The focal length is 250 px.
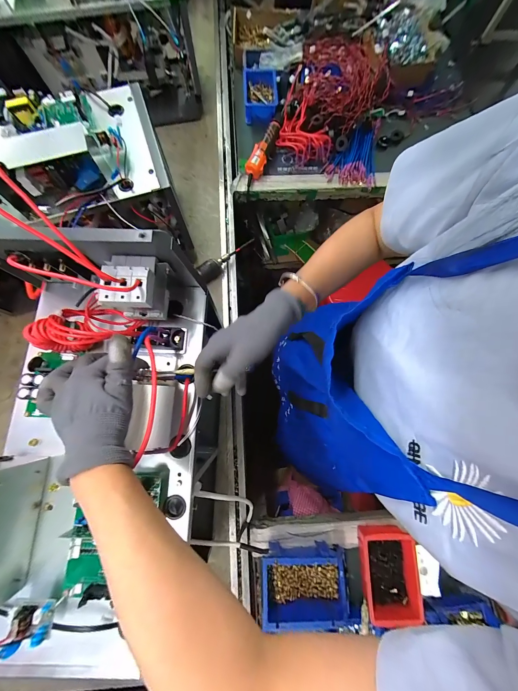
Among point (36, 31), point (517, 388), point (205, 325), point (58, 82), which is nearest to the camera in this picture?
point (517, 388)

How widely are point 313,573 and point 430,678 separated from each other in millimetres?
448

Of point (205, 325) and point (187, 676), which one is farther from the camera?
point (205, 325)

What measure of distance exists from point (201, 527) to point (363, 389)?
0.458 meters

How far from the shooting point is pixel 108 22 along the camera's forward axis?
1.984 ft

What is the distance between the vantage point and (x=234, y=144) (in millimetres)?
759

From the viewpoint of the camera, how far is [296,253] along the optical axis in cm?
109.9

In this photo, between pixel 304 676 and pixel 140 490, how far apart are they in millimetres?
167

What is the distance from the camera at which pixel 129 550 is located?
0.611 ft

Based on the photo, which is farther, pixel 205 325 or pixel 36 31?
pixel 36 31

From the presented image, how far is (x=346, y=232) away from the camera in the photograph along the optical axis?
33.6 centimetres

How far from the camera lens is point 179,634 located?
0.160 metres

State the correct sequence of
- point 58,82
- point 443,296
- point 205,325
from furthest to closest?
1. point 58,82
2. point 205,325
3. point 443,296

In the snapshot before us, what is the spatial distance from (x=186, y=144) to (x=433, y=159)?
31.70 inches

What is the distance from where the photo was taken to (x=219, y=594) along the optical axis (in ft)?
0.617

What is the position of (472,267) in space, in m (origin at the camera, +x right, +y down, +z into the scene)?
(0.144, -0.052, 0.167)

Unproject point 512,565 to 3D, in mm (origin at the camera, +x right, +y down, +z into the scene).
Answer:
(139, 120, 136)

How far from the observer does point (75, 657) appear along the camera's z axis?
294 mm

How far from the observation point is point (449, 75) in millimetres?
808

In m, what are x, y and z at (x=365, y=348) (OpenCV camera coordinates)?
(0.114, 0.003, 0.264)

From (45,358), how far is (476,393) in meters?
0.471

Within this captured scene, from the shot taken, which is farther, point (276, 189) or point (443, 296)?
point (276, 189)

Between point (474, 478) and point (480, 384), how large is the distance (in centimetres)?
6.2
